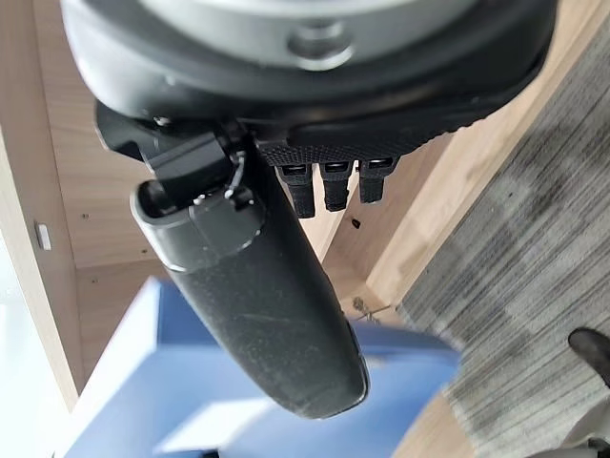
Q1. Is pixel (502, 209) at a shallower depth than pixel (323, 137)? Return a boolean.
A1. false

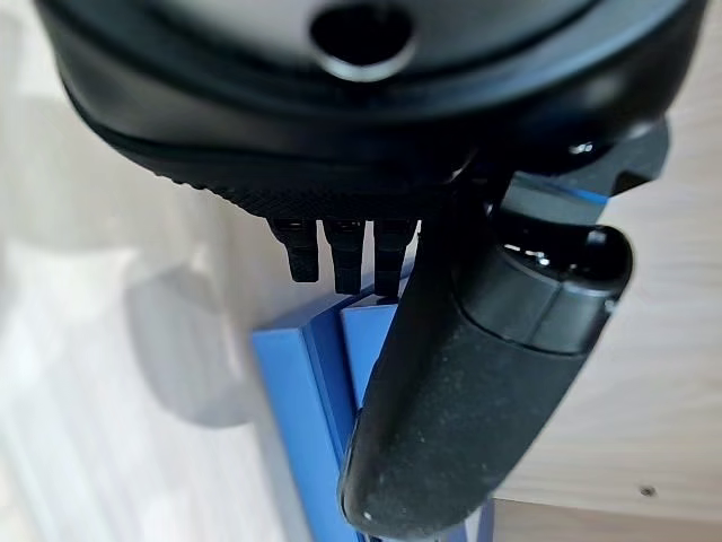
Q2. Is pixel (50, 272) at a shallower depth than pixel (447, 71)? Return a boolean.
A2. false

